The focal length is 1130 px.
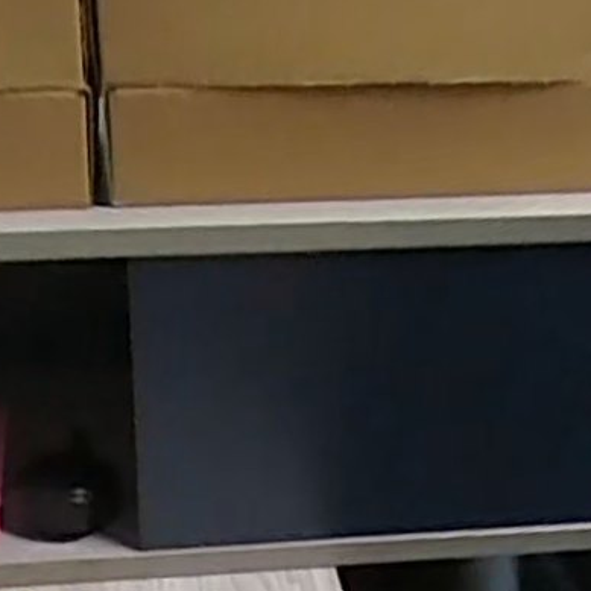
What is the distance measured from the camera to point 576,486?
635 mm

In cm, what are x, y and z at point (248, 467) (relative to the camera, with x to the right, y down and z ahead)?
(-2.6, 9.5, 62.3)

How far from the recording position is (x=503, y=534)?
2.073 ft

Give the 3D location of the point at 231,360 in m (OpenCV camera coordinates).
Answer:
(-0.034, 0.034, 0.593)

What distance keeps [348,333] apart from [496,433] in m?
0.107

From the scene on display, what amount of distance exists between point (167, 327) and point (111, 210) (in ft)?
0.217

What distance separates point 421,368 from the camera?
1.999 ft

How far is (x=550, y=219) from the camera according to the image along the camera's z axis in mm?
573

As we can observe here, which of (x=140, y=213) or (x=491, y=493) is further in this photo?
(x=491, y=493)

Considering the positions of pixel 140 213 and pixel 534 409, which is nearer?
pixel 140 213

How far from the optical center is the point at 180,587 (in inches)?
23.94

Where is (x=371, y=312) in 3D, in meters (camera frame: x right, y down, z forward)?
(0.040, 0.009, 0.587)

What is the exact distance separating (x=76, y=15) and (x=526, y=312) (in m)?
0.277

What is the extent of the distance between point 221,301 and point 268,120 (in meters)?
0.097

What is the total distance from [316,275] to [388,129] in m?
0.088

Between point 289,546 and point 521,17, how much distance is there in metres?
0.305

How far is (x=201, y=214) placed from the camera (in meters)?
0.567

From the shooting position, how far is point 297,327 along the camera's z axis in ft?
1.927

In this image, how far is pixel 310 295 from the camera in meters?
0.578

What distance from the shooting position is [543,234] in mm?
575
